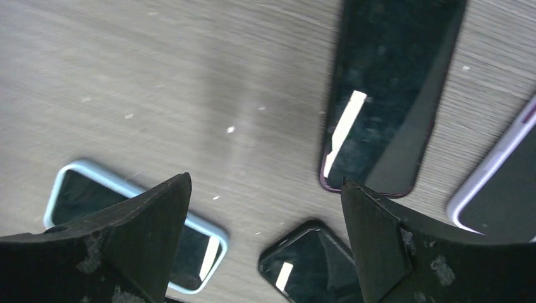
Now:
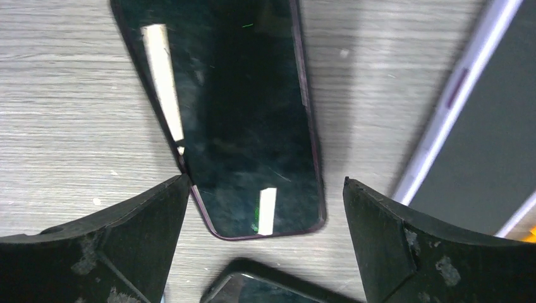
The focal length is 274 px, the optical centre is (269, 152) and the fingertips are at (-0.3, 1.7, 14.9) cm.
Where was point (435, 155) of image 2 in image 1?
[506, 157]
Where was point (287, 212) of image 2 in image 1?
[388, 173]
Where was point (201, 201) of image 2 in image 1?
[328, 148]
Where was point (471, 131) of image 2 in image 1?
out of view
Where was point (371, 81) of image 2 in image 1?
[475, 92]
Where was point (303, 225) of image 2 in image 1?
[396, 188]
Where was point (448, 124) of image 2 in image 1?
[521, 135]
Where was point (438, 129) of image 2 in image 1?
[513, 137]
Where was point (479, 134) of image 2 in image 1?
out of view
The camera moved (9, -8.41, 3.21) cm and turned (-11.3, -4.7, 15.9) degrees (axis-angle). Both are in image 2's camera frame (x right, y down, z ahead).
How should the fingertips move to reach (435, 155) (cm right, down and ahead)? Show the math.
Same point in image 1: (506, 157)
Lens distortion: small
With the camera's turn undone = (506, 157) rotated by (11.3, 4.7, -15.9) degrees = (543, 24)
Disparity in y = 24 - 155 = -131 px
Pixels from centre = 24 - 152 = -128 px
Depth = (focal length × move down - pixels from centre × move ahead) / disparity = (274 × (-8.41) - (-128) × 3.21) / (-131) = (-2304.34 - (-410.88)) / (-131) = -1893.46 / (-131) = 14.5 cm
Right of the camera = (x - centre x) × depth / focal length = (435 - 269) × 14.5 / 274 = 8.8 cm
Down from the camera = (y - centre y) × depth / focal length = (155 - 152) × 14.5 / 274 = 0.2 cm
From the fingertips = (right, down, depth) - fingertips = (8.8, 0.2, 14.5) - (-0.3, 1.7, 14.9) = (9.1, -1.5, -0.4) cm
Is that point where the fingertips would close? no
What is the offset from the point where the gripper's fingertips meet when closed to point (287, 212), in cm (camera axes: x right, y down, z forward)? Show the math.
Same point in image 1: (388, 173)
Lens distortion: small
With the camera's turn undone = (388, 173) rotated by (11.3, 4.7, -15.9) degrees = (411, 80)
Disparity in y = 80 - 212 = -132 px
Pixels from centre = 80 - 152 = -72 px
Depth = (focal length × move down - pixels from centre × move ahead) / disparity = (274 × (-8.41) - (-72) × 3.21) / (-132) = (-2304.34 - (-231.12)) / (-132) = -2073.22 / (-132) = 15.7 cm
Right of the camera = (x - centre x) × depth / focal length = (287 - 269) × 15.7 / 274 = 1.0 cm
Down from the camera = (y - centre y) × depth / focal length = (212 - 152) × 15.7 / 274 = 3.4 cm
From the fingertips = (right, down, depth) - fingertips = (1.0, 3.4, 15.7) - (-0.3, 1.7, 14.9) = (1.3, 1.7, 0.8) cm
Is that point where the fingertips would close? maybe
